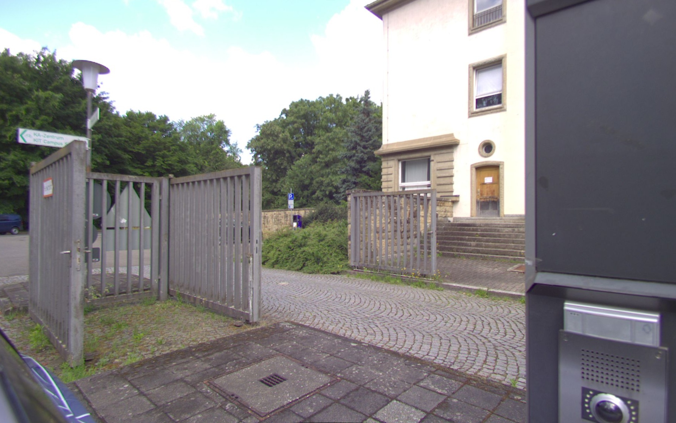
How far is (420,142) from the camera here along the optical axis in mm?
16550

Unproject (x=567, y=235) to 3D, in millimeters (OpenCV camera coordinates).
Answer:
(7140, 747, 10682)

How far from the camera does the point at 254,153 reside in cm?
5160

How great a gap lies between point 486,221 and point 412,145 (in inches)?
197

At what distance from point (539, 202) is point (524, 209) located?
1.83ft

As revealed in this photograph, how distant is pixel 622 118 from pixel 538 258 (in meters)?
5.80

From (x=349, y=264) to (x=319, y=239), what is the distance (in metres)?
1.42

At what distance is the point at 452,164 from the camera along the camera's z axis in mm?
15583

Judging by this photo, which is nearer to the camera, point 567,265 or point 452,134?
point 567,265

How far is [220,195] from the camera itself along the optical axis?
220 inches

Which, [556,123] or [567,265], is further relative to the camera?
[556,123]

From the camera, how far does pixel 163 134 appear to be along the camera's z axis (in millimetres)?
52049

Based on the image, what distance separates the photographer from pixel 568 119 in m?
12.7

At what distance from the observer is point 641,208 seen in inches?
446

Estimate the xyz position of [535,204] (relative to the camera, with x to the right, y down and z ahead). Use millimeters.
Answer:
(7738, -229, 13394)

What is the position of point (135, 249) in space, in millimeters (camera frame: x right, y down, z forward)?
(-3452, 662, 6142)

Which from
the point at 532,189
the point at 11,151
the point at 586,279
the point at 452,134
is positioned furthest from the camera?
the point at 11,151

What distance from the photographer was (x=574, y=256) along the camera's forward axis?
9810 millimetres

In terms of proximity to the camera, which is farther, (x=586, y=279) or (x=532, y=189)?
(x=532, y=189)

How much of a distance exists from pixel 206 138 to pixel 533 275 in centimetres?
6875

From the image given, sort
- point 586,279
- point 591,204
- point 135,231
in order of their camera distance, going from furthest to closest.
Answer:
point 591,204, point 586,279, point 135,231

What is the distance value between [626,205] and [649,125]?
8.34 ft

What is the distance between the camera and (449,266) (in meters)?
10.4
